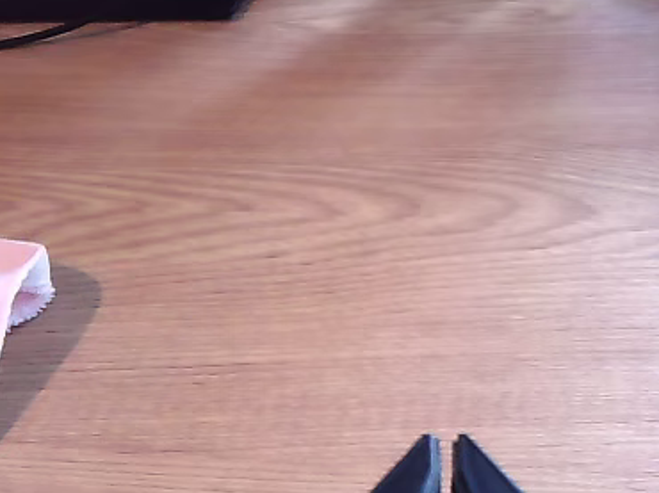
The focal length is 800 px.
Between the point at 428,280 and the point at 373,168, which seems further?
the point at 373,168

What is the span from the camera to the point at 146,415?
0.250m

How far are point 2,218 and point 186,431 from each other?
0.492 ft

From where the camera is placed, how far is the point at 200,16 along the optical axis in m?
0.456

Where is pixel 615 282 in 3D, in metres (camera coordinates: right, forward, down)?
(0.093, 0.254, 0.011)

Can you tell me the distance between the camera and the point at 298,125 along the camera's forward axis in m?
0.357

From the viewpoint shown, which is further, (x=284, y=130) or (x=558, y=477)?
(x=284, y=130)

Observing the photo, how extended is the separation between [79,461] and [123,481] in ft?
0.055

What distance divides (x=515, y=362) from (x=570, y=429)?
0.029 m

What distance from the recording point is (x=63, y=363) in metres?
0.274

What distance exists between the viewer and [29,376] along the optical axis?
0.273 m

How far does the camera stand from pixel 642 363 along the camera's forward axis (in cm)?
22.8

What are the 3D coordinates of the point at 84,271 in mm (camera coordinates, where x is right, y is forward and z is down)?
(-88, 308, 9)

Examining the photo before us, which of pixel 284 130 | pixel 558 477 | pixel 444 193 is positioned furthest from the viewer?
pixel 284 130

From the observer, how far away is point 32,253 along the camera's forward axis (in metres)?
0.312

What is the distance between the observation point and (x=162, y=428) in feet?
0.804

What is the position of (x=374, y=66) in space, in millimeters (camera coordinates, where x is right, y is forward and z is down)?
(22, 382, -84)

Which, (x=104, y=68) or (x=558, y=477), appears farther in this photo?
(x=104, y=68)

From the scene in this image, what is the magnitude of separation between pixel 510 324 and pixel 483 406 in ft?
0.108

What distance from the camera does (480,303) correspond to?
25.8 cm

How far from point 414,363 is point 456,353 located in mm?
14

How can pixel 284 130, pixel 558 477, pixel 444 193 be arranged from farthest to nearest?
pixel 284 130, pixel 444 193, pixel 558 477

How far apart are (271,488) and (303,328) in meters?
0.058
